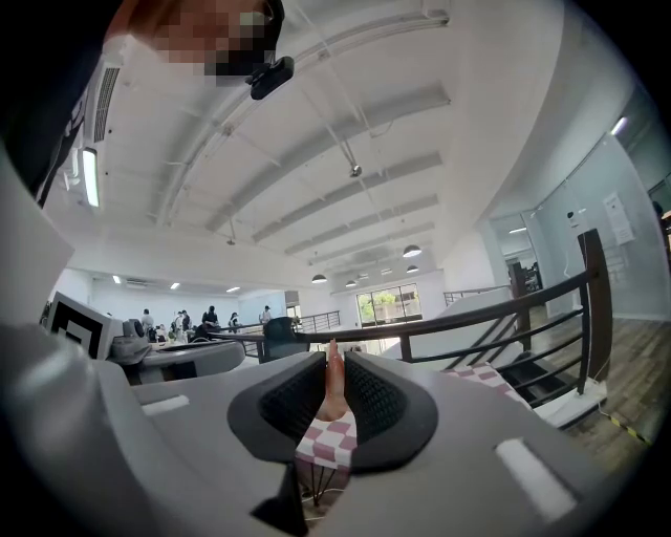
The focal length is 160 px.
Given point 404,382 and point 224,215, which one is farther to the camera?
point 224,215

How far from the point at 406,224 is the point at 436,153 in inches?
100.32

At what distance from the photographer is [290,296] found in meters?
5.967

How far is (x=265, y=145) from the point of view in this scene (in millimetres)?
1989

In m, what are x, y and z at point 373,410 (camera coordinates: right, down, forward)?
(0.022, 0.075, 0.068)

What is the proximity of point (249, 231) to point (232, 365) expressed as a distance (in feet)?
16.093

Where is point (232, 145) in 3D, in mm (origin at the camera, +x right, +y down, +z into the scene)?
(-1525, -1916, 1778)

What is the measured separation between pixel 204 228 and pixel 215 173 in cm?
183.0

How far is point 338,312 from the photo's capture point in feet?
21.026

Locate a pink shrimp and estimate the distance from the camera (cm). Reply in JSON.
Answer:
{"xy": [333, 377], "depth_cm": 9.6}

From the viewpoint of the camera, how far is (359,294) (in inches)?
251.90

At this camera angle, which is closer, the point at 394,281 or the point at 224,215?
the point at 224,215

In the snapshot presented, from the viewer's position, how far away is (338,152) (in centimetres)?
242.9

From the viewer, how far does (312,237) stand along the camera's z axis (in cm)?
531.0

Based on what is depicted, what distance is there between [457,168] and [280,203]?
389.4 centimetres

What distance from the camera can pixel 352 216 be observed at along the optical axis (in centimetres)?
448.0

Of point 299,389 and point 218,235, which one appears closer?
point 299,389

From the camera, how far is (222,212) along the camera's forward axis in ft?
10.324
